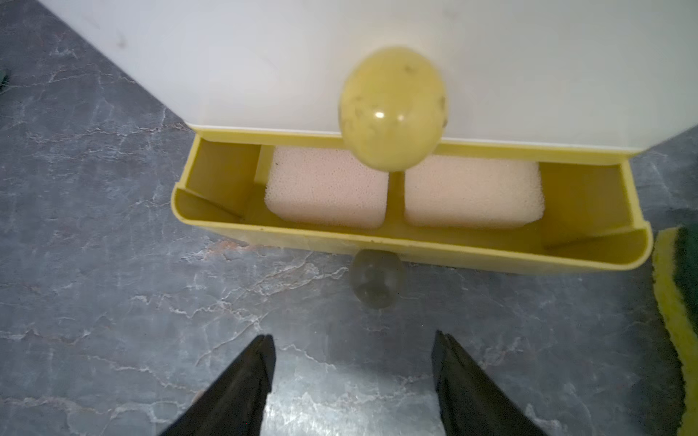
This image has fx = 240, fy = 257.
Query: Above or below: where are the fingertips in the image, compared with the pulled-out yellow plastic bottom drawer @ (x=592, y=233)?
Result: below
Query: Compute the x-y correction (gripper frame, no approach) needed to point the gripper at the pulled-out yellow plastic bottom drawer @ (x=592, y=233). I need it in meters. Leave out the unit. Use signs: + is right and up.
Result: [0.112, 0.029]
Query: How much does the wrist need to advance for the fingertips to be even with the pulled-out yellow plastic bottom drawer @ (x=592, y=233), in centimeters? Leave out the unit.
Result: 3.5
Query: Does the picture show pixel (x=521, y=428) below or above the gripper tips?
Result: below
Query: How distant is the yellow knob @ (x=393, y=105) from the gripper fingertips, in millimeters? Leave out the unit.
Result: 84
